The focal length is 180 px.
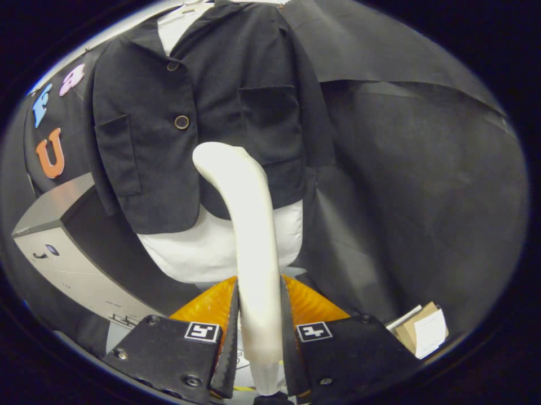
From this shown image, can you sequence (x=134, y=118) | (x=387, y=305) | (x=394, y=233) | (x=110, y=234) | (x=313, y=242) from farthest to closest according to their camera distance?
(x=313, y=242) → (x=387, y=305) → (x=394, y=233) → (x=110, y=234) → (x=134, y=118)

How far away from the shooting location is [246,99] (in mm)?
228

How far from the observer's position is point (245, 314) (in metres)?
0.10

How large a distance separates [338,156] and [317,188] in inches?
10.57

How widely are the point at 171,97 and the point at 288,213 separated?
0.30 m

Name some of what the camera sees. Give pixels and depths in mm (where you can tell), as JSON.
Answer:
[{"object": "black jacket", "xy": [191, 123], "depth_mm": 223}, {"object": "white mannequin torso", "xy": [204, 253], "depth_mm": 319}, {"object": "garment steamer", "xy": [249, 224]}, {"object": "grey cabinet", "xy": [66, 247]}]

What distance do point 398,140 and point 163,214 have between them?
0.55 m

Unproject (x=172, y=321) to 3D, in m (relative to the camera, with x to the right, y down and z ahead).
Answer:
(-0.047, 0.066, 0.059)

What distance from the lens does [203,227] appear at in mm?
301

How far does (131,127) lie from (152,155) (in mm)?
70

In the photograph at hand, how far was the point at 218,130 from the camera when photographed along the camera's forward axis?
0.791 ft

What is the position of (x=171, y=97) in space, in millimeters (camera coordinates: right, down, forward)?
(-146, -184, 194)

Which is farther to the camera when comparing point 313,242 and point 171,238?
point 313,242

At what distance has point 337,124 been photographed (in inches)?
20.57

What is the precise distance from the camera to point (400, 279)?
0.50 m

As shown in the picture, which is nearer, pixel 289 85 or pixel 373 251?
pixel 289 85

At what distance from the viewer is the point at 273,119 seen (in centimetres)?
25.3

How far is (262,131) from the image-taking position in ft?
0.85
